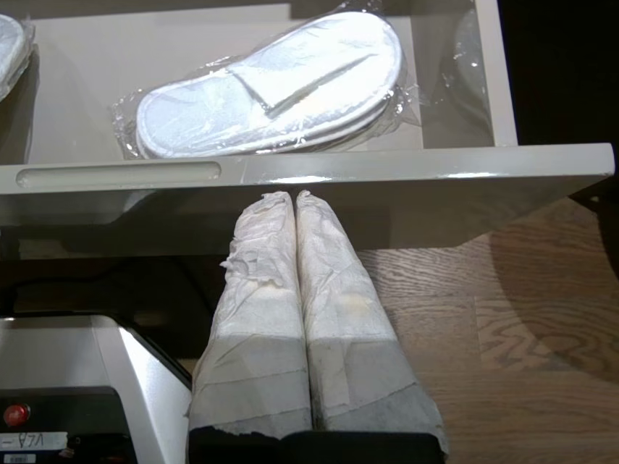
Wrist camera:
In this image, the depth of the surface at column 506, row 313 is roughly 33 in.
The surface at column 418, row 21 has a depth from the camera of 19 in.
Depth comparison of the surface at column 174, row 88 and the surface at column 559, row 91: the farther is the surface at column 559, row 91.
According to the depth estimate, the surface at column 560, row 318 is 33 in from the camera.
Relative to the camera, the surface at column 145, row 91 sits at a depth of 18 in.
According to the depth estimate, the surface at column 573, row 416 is 32 in from the camera.
